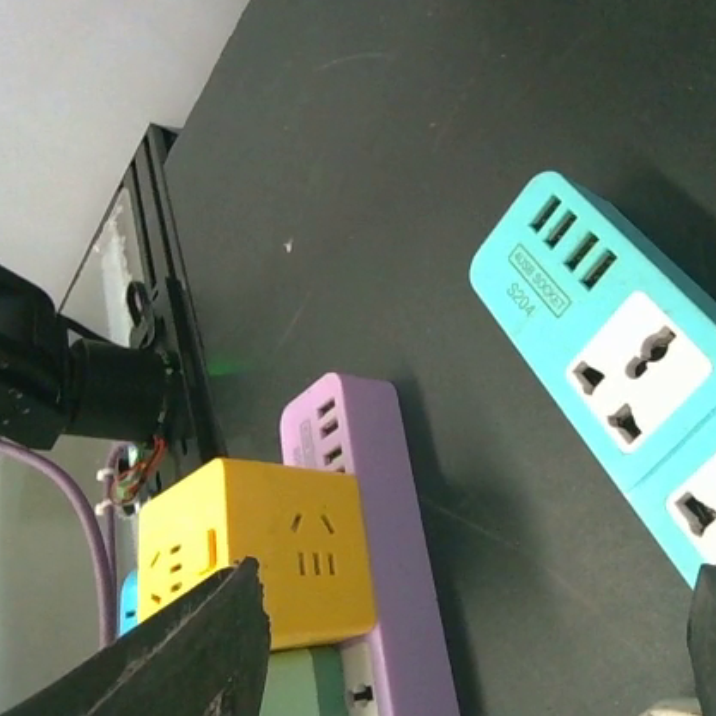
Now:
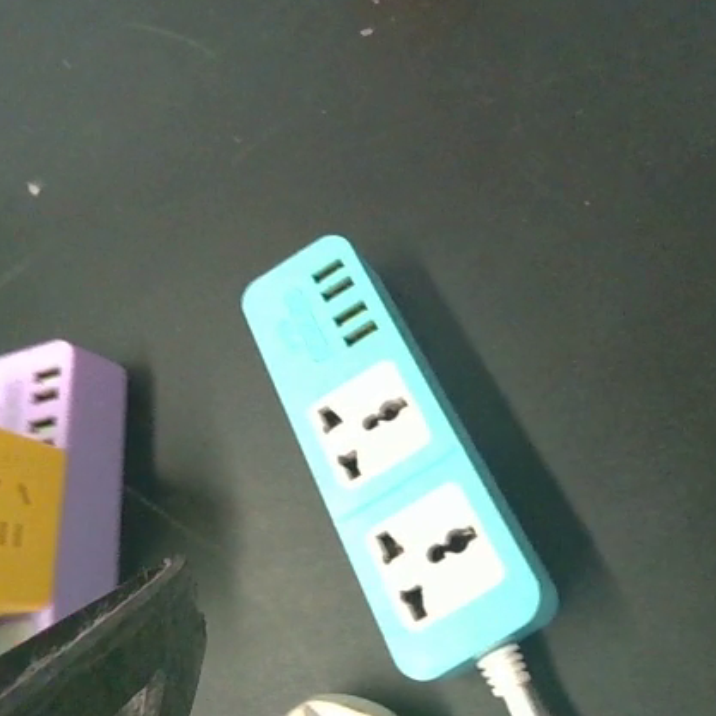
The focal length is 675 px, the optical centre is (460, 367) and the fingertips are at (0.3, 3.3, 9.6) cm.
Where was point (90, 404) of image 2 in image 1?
[367, 426]
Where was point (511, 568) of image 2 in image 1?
out of view
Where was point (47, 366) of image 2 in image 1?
[324, 400]
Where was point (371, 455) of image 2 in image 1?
[647, 407]
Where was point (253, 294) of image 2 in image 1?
[477, 266]
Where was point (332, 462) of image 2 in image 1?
[604, 426]
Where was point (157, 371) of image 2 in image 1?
[421, 378]
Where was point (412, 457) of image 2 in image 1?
[697, 396]
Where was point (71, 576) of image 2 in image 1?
[389, 594]
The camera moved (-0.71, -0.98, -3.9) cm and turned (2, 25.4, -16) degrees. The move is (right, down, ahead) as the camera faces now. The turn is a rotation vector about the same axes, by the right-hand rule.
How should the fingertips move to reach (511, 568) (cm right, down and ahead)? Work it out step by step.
Same point in image 1: out of view, so can't triangulate
Depth ≈ 19.6 cm
Right of the camera = (x - centre x) * depth / focal length = (511 - 460) * 19.6 / 675 = 1.5 cm
Down from the camera = (y - centre y) * depth / focal length = (568 - 367) * 19.6 / 675 = 5.8 cm
Offset = (right, down, depth) - fingertips = (1.5, 5.8, 19.6) - (0.3, 3.3, 9.6) = (1.2, 2.5, 10.0) cm
Is that point where the fingertips would close? no
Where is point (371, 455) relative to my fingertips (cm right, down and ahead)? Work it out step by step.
Same point in image 1: (647, 407)
Lens distortion: small
Corrected for the turn = (647, 407) rotated by (-2, -25.4, 16) degrees = (325, 437)
Parallax in x = 325 - 371 = -46 px
Pixels from centre = 325 - 460 = -135 px
Depth = (focal length * move right - pixels from centre * move ahead) / parallax = (675 * (-0.71) - (-135) * (-3.9)) / (-46) = (-479.25 - 526.5) / (-46) = -1005.75 / (-46) = 21.9 cm
Right of the camera = (x - centre x) * depth / focal length = (371 - 460) * 21.9 / 675 = -2.9 cm
Down from the camera = (y - centre y) * depth / focal length = (455 - 367) * 21.9 / 675 = 2.9 cm
Offset = (right, down, depth) - fingertips = (-2.9, 2.9, 21.9) - (0.3, 3.3, 9.6) = (-3.2, -0.4, 12.3) cm
Is that point where the fingertips would close? no
